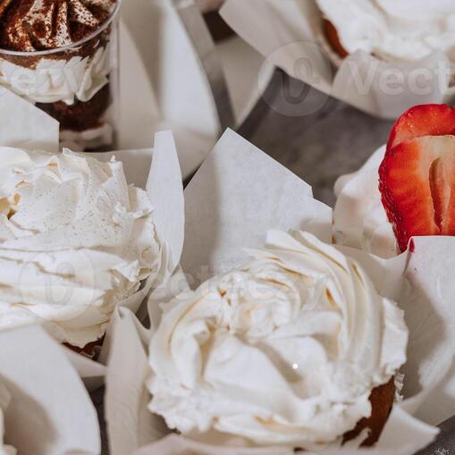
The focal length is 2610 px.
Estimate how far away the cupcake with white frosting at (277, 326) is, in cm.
66.9
